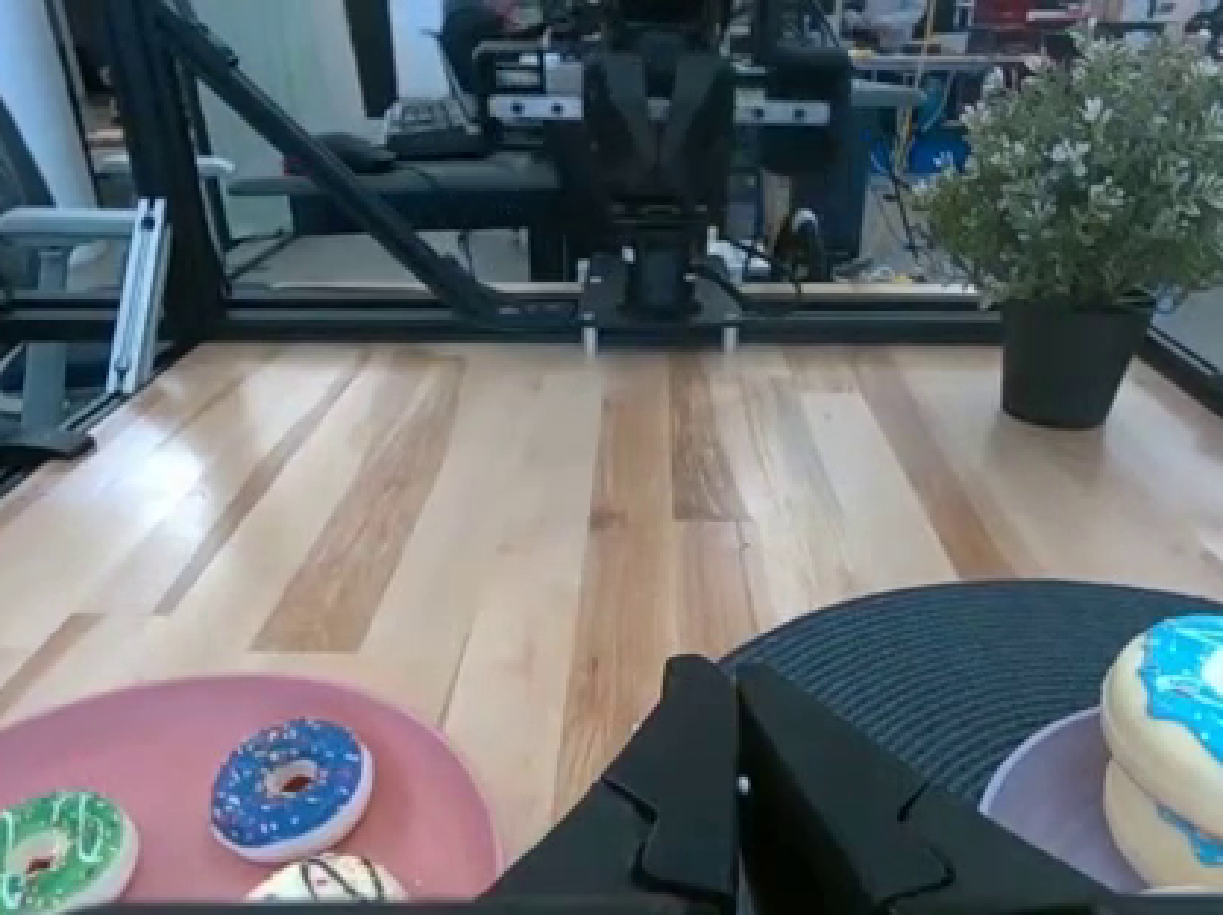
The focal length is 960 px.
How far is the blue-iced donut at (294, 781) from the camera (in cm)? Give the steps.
Actual size ≈ 4.7 cm
Opposite edges: (215, 790), (371, 790)
Size in pixels = 371 − 215 = 156 px
Distance = focal length × actual size ÷ size in pixels = 960 × 4.7 ÷ 156 = 28.9 cm
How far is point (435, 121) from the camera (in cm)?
115.3
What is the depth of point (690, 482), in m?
0.523
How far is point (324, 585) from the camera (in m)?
0.431
